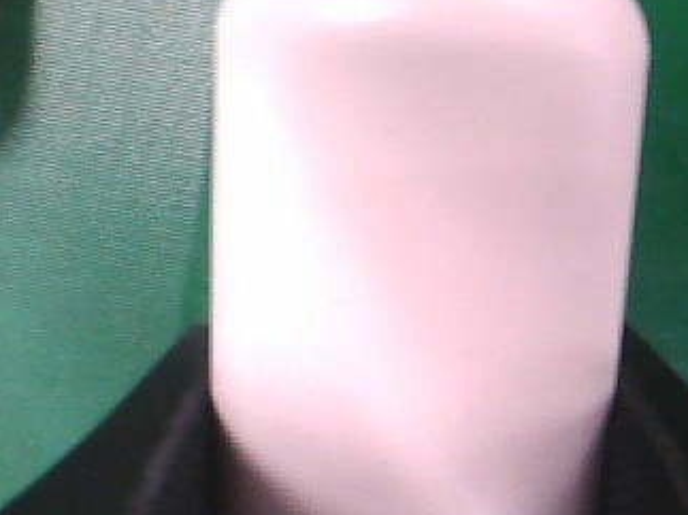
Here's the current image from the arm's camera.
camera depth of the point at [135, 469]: 93 millimeters
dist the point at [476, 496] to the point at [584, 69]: 40 millimeters
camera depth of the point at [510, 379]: 101 millimeters
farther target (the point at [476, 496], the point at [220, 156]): The point at [220, 156]
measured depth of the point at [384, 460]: 91 millimeters
